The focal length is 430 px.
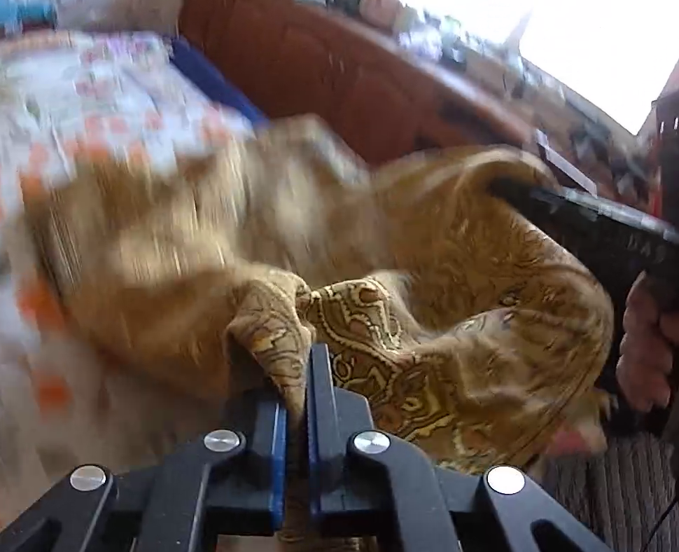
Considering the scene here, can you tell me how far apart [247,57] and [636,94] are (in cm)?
157.9

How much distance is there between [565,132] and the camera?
1291 millimetres

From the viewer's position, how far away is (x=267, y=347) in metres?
0.113

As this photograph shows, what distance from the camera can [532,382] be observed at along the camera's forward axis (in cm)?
16.1

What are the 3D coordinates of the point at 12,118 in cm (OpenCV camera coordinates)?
(-67.7, -32.5, 66.7)

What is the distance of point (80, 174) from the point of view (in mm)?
249

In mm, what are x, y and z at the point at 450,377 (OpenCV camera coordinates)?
(42, 38, 157)

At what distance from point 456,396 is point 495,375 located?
2.1 centimetres

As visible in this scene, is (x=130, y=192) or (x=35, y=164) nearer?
(x=130, y=192)

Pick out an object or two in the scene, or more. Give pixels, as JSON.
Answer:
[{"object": "gold patterned cloth", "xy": [449, 335]}]

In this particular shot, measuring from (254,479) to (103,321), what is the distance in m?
0.157

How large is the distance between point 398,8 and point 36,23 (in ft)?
4.867

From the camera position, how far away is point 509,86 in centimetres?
136.0

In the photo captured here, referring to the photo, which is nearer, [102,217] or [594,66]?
[102,217]

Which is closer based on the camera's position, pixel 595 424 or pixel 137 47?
pixel 595 424

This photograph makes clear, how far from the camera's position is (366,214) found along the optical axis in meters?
0.258

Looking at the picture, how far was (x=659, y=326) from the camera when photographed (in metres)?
0.211

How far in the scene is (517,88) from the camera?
1343 mm
